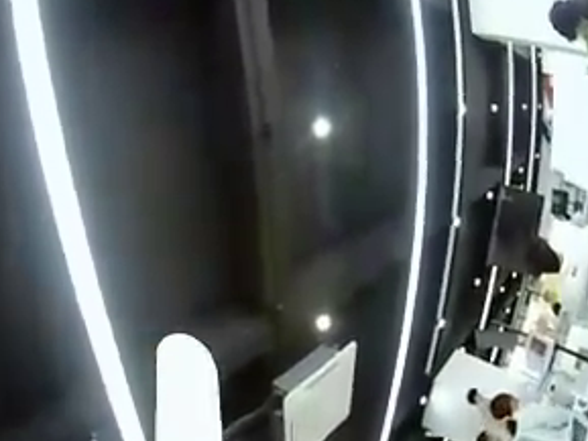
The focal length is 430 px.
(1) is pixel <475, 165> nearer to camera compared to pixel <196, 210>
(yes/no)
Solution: No
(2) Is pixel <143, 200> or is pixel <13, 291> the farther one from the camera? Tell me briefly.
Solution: I'd go with pixel <143, 200>.
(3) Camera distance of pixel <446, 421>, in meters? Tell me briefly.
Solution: Around 5.79 m.
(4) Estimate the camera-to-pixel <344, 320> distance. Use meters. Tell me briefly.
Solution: Estimated at 3.84 m.
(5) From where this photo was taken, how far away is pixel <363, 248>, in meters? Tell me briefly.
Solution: I'd say 3.84 m.
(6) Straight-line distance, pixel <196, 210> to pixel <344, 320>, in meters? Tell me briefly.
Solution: Looks like 1.96 m.
